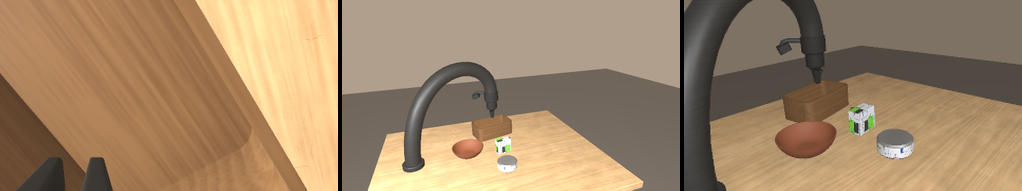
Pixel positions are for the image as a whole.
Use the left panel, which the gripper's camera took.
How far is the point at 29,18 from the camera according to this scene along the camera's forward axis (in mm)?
189

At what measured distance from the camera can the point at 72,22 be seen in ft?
0.631

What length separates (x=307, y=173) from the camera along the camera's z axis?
253mm

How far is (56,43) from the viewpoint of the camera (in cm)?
19.7

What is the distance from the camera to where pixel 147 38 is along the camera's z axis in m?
0.200

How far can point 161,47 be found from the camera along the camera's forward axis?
203mm

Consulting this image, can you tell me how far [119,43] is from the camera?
200mm
